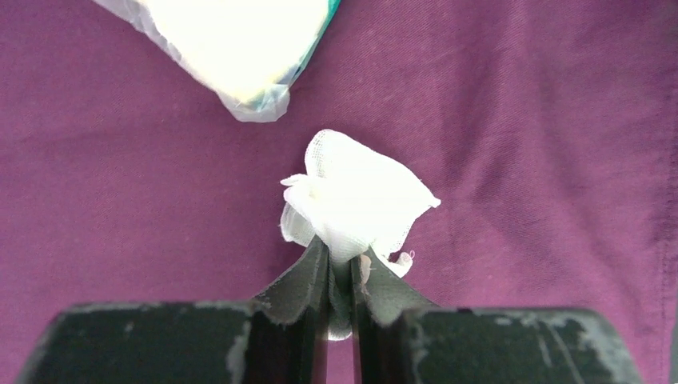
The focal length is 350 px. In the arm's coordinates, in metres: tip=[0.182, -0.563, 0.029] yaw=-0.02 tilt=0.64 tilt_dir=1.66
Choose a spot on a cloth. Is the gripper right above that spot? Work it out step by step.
Cloth: pixel (512, 94)
Where the gripper would land: (341, 229)
Gap right in the image: about 0.069 m
Gap up in the image: about 0.058 m
Image right, in the arm's axes = (cos(yaw), sin(yaw)) = (cos(-0.02), sin(-0.02)) = (1.000, -0.020)
Image up, in the arm's axes = (-sin(yaw), cos(yaw)) = (0.020, 1.000)
Move = gap right * image right + gap up * image up = 0.069 * (1.000, -0.020) + 0.058 * (0.020, 1.000) = (0.070, 0.057) m
New position = tip + move = (0.182, -0.563) + (0.070, 0.057) = (0.252, -0.506) m
Distance to move = sqrt(0.070^2 + 0.057^2) = 0.090 m
Lined up (within 0.02 m)? 0.090 >= 0.02, so no
